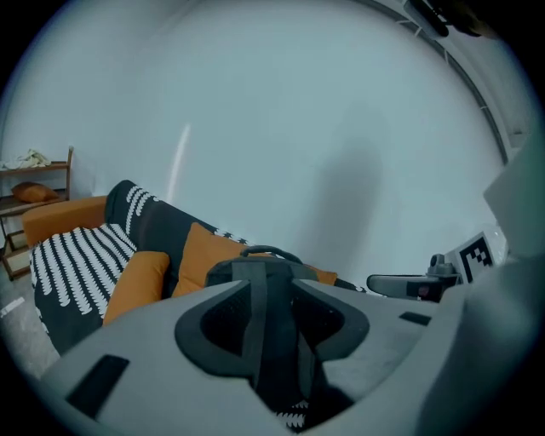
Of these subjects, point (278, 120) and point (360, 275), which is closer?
point (278, 120)

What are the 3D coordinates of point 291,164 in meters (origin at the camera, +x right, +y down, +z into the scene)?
(0.072, -0.197, 0.456)

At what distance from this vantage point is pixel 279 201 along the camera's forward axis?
48.5 cm

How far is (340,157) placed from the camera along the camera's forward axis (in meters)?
0.43

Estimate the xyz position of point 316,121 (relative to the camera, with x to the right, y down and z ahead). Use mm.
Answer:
(168, -369, 411)

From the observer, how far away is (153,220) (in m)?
0.49

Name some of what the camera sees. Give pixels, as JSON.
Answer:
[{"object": "backpack", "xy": [265, 272]}]

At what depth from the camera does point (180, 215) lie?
520 millimetres

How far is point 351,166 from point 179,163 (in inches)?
29.16

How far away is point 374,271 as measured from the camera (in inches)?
19.37

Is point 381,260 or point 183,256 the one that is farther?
point 381,260

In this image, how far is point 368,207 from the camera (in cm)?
45.1

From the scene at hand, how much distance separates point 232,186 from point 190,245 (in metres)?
0.27

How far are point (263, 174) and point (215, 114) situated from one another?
354 millimetres

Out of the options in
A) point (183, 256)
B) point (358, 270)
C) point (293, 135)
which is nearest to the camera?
point (183, 256)

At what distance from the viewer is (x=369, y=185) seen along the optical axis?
43.5 centimetres

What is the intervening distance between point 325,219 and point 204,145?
23.14 inches

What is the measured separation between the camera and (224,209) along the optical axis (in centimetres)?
51.4
